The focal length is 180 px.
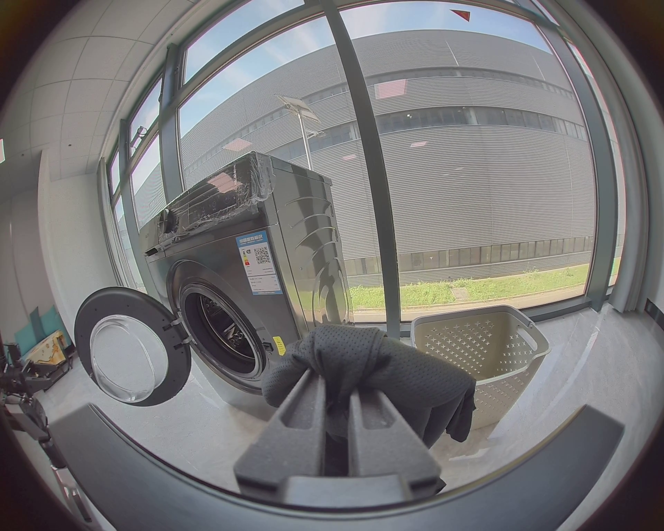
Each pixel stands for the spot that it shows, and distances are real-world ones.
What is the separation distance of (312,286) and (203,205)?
0.911 ft

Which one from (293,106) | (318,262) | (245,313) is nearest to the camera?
(245,313)

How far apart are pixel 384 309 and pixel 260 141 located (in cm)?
119.3

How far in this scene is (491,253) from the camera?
0.726 metres

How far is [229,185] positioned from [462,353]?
0.851 m

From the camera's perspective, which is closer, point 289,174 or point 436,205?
point 289,174

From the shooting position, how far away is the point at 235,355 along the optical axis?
0.550 meters

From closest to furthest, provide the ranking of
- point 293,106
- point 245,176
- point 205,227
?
1. point 245,176
2. point 205,227
3. point 293,106

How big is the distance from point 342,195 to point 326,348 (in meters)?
0.851

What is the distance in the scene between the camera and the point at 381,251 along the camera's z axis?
0.742 meters

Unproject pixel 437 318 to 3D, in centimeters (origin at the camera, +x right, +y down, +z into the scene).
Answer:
(34.4, 17.3, 52.3)

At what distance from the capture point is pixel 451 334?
52.7 centimetres

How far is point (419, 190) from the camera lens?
744 mm

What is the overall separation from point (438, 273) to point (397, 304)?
0.284 m

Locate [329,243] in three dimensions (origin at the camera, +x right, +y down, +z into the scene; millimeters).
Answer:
(-7, -65, 530)

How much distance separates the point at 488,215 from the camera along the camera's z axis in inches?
26.49

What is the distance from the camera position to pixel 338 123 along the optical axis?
2.356ft

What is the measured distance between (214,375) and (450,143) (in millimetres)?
1393

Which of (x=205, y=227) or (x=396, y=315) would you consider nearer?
(x=205, y=227)

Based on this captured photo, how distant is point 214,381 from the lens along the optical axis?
58.3cm

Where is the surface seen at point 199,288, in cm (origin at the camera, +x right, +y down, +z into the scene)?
(-33.2, 5.8, 38.4)

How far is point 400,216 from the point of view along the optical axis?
0.815 metres

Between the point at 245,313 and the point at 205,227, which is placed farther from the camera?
the point at 245,313
